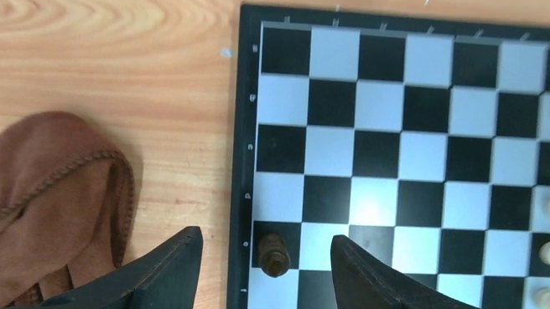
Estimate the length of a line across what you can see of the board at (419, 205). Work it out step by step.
True size ≈ 21.4 cm
Opposite edges: (232, 198), (544, 211)
Apparent size = sqrt((544 - 232)^2 + (211 - 198)^2) = 312 px
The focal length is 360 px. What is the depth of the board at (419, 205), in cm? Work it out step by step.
Distance = focal length * true size / apparent size = 360 * 21.4 / 312 = 24.7 cm
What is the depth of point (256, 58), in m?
0.23
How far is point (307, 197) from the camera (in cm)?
23.8
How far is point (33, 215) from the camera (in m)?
0.20
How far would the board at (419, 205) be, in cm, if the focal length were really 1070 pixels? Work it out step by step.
Distance = focal length * true size / apparent size = 1070 * 21.4 / 312 = 73.4 cm
